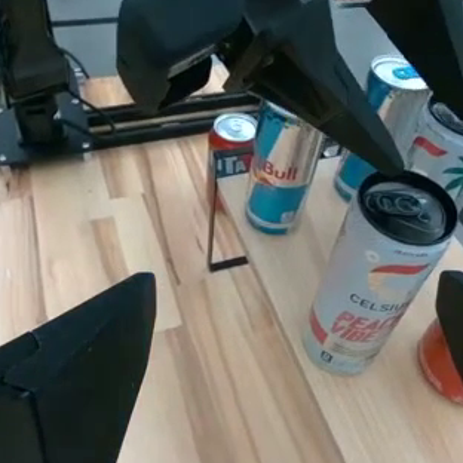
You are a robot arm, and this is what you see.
**Question:** If the box drawn around the blue can @ [285, 137] is expanded until it covers the white can @ [398, 227] too, which vertical edge of the box stays where it was, the left or right one?
**Answer:** left

**Question:** When the wrist drifts left in the image from above the white can @ [398, 227], is it going toward or away from the blue can @ [285, 137]?
**Answer:** toward

